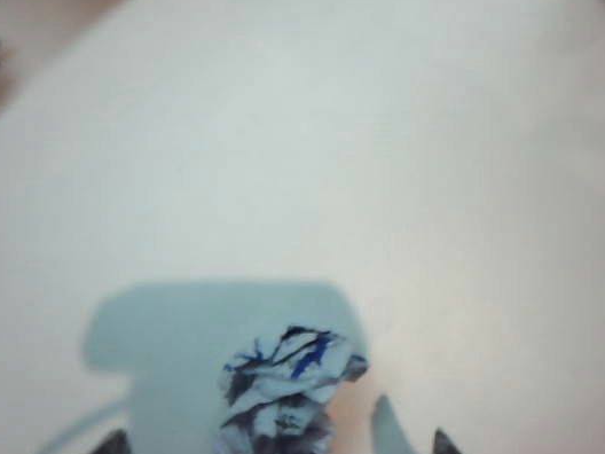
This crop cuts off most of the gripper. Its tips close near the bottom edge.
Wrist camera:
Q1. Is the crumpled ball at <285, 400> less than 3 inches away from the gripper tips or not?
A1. Yes

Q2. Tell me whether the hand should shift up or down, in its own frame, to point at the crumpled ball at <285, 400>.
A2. Down

